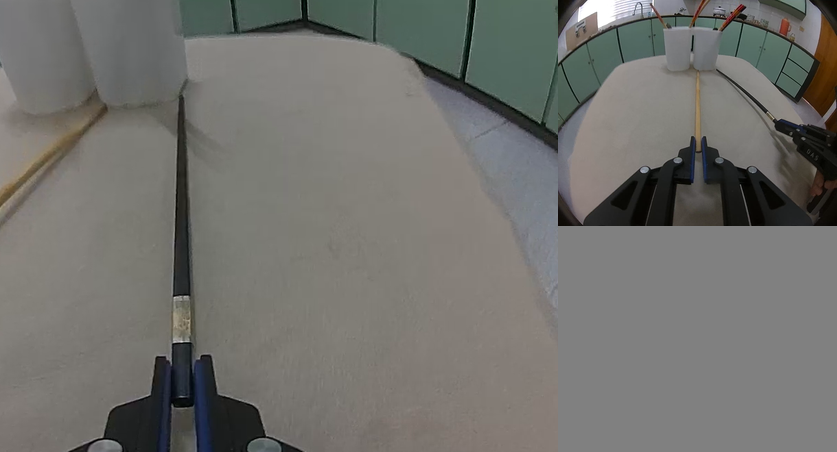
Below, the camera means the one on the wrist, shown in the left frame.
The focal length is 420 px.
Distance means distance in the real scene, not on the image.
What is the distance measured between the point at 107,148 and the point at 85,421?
18.0 cm

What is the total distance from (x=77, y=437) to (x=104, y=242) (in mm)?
95

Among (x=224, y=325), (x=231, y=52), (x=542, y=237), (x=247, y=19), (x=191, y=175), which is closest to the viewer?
(x=224, y=325)

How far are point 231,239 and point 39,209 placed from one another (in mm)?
111

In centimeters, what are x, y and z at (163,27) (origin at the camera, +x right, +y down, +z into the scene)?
(-7.2, -13.8, 25.9)

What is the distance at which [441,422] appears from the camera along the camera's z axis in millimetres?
124

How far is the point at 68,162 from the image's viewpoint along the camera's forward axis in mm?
240

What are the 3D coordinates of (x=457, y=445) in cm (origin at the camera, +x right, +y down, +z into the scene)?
(6.3, 6.9, 11.8)

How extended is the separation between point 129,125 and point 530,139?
1470 mm

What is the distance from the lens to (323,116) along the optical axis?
27.3cm

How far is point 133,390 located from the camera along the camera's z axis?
0.430 feet

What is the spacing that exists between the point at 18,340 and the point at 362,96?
0.27 m

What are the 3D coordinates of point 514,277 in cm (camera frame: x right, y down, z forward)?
(11.1, 2.1, 17.2)

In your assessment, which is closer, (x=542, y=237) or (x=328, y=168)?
(x=328, y=168)

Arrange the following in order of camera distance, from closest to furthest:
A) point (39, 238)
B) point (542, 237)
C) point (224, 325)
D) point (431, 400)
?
point (431, 400) → point (224, 325) → point (39, 238) → point (542, 237)

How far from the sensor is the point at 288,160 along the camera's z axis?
0.23 m

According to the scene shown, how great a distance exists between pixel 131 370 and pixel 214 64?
288 millimetres

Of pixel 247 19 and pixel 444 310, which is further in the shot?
pixel 247 19

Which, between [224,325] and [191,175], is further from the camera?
[191,175]

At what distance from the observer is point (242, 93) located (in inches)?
11.88

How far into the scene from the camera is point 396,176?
0.22 meters

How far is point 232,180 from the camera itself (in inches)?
8.67

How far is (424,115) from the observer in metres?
0.28
